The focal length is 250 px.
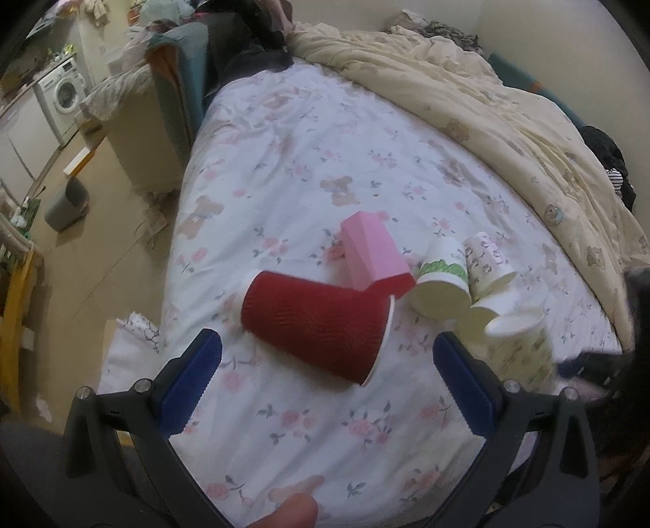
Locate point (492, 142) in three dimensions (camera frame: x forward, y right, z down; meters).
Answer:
(0.413, 0.363, -0.258)

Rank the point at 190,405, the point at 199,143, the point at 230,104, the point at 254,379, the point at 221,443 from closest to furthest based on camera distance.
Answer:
the point at 190,405 → the point at 221,443 → the point at 254,379 → the point at 199,143 → the point at 230,104

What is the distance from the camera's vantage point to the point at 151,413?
54 millimetres

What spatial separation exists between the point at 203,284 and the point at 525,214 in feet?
1.878

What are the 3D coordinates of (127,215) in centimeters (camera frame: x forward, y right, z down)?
(83.4, -88.0, -20.0)

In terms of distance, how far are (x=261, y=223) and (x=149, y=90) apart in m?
0.553

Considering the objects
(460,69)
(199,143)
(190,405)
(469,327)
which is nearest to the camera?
(190,405)

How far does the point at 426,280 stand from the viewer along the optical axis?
243mm

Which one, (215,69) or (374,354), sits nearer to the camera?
(374,354)

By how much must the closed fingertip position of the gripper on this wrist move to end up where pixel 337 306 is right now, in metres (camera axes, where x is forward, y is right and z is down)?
(0.063, 0.009, 0.001)

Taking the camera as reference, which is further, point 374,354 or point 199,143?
point 199,143

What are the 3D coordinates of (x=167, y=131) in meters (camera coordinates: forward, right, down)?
(0.403, -0.341, -0.276)

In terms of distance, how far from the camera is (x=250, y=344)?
0.750ft

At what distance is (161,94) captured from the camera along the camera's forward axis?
1.040 ft

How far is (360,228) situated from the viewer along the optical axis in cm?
27.0

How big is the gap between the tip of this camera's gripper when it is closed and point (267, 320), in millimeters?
83

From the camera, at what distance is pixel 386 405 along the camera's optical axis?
0.219 m

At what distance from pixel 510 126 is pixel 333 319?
2.343ft

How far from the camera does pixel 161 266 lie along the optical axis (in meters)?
0.754

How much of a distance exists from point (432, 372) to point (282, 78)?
0.707 m

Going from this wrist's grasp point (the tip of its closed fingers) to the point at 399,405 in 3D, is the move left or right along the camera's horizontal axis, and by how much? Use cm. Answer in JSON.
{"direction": "right", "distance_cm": 7.7}

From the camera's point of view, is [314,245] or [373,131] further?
[373,131]

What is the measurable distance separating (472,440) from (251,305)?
276 mm

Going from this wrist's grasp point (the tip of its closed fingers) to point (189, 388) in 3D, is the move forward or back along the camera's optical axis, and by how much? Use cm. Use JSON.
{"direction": "back", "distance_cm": 5.2}

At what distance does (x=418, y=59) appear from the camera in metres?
0.808

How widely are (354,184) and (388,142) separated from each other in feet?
0.511

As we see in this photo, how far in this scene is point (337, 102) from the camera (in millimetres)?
488
